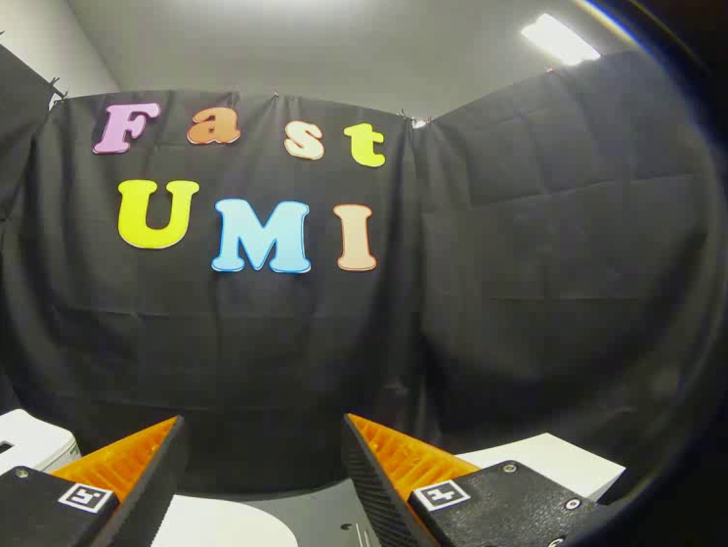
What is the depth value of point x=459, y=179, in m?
It's roughly 1.185 m from the lens.
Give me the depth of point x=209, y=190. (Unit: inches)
Roughly 42.4 in from the viewpoint.
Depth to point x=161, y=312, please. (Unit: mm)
Maybe 920 mm.
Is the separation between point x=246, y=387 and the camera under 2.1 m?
yes
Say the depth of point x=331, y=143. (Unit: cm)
132.1 cm from the camera.
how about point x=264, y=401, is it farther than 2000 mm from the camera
no
